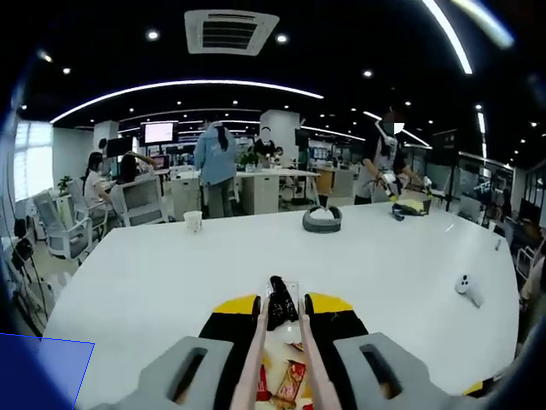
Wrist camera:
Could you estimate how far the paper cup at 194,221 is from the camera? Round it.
62 centimeters
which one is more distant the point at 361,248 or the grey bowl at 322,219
The grey bowl at 322,219
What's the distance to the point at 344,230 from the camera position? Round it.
74 centimeters
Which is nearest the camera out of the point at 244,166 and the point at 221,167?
The point at 221,167
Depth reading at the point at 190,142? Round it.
490 centimeters
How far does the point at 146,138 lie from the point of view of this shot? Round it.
185 centimeters
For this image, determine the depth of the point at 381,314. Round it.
29 centimeters
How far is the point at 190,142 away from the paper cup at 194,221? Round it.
539 centimeters
